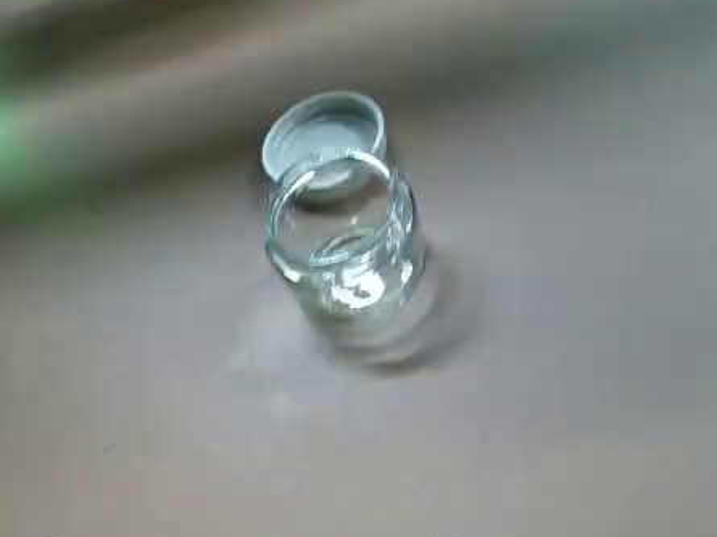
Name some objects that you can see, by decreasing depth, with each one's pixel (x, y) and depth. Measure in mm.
- white jar lid: [329, 121]; 435 mm
- clear glass jar: [342, 226]; 400 mm

